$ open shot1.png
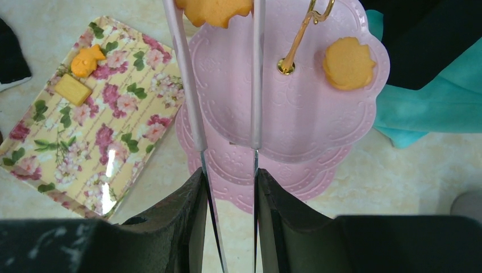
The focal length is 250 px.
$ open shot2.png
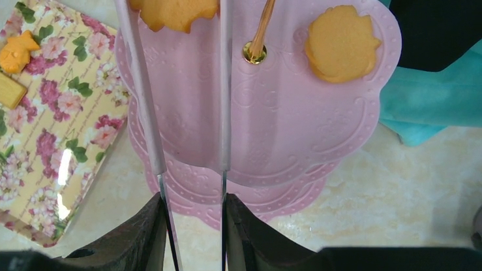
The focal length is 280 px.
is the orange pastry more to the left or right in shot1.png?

left

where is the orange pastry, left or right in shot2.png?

left

